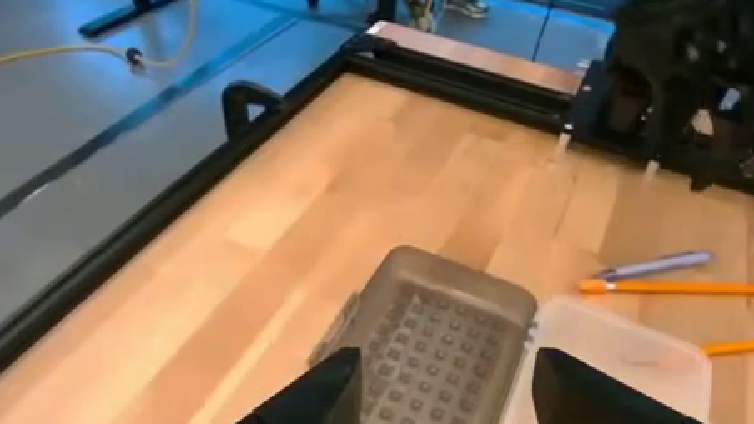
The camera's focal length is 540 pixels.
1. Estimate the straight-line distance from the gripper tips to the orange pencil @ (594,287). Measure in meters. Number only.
0.435
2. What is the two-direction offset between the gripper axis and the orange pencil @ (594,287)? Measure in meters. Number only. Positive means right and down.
(0.174, 0.118)
